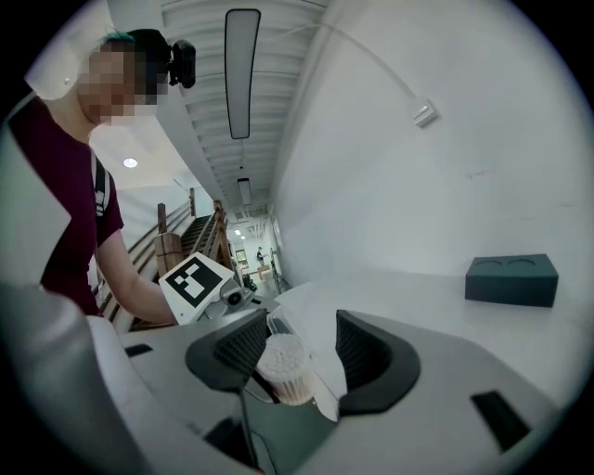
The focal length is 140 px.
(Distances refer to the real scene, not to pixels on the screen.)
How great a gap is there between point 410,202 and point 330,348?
57.8 cm

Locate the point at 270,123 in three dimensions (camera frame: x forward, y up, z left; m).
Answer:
(1.579, 1.590, 0.387)

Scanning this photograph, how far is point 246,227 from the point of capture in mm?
4630

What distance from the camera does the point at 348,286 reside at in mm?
641

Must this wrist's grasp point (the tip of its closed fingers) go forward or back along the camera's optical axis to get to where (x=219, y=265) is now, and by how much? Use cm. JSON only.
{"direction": "forward", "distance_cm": 6.8}

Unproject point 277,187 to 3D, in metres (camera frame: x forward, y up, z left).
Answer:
(2.754, 1.068, 0.447)

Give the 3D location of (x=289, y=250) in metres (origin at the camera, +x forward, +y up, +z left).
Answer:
(2.808, -0.220, 0.197)

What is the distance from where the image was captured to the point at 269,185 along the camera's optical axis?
3.458m

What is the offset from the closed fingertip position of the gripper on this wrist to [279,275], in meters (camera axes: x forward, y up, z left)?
(4.403, -1.099, 0.619)

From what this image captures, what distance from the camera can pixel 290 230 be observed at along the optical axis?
2.392 m

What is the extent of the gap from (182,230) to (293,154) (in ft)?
13.686

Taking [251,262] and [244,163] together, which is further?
[251,262]

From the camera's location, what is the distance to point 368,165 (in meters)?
0.621

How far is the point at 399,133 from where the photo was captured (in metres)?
0.409

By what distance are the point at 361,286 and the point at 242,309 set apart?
559 mm

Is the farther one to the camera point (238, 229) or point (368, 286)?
point (238, 229)

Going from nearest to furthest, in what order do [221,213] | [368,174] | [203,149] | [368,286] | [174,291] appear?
[174,291] → [368,286] → [368,174] → [203,149] → [221,213]

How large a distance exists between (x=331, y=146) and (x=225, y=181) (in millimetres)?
2643

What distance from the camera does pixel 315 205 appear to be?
1.309 meters

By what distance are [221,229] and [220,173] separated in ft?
3.950

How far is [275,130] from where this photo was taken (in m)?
1.721

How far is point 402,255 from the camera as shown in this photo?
1.802 ft

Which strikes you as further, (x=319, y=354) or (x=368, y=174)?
(x=368, y=174)

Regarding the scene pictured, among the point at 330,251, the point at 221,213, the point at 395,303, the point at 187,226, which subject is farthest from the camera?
the point at 187,226

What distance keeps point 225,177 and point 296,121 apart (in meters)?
1.977

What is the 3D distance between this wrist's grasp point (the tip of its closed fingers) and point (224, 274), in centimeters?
11.1

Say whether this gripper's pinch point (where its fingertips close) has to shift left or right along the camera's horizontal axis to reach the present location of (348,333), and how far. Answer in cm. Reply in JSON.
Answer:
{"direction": "right", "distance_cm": 4.1}
